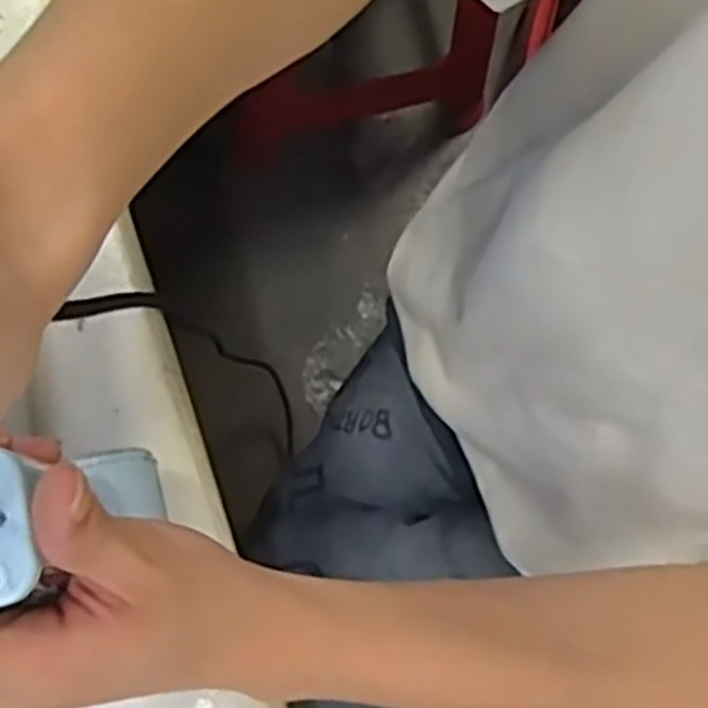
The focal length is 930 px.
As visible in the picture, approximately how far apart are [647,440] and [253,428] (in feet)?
2.419

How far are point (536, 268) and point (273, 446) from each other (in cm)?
76.1

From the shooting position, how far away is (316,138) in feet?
3.806

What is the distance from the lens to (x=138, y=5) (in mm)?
190

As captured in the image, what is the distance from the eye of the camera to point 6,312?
12.1 cm

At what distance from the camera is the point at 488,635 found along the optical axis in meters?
0.333

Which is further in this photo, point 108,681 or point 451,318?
point 451,318

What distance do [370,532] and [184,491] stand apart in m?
0.157

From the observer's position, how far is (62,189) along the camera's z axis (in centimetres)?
15.2

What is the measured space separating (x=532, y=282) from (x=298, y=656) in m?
0.188

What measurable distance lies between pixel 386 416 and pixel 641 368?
0.630 feet

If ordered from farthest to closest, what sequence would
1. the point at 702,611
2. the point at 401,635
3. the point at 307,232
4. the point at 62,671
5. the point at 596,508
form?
1. the point at 307,232
2. the point at 596,508
3. the point at 702,611
4. the point at 401,635
5. the point at 62,671

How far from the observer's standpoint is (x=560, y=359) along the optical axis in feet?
1.411

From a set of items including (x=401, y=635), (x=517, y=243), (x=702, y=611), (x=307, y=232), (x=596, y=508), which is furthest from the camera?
(x=307, y=232)

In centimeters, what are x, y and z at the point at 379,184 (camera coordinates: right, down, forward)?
(3.3, -22.0, 119.6)

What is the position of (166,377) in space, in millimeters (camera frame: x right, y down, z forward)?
(-81, 10, 401)

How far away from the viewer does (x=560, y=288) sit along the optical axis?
395 mm

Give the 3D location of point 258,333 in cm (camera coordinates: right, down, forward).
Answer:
(-11.8, -2.6, 113.6)

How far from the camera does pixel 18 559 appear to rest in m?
0.231

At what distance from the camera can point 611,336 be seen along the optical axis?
0.399 m

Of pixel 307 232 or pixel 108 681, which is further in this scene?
pixel 307 232

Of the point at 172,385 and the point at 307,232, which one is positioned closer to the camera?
the point at 172,385

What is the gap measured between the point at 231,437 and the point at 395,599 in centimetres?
79.4
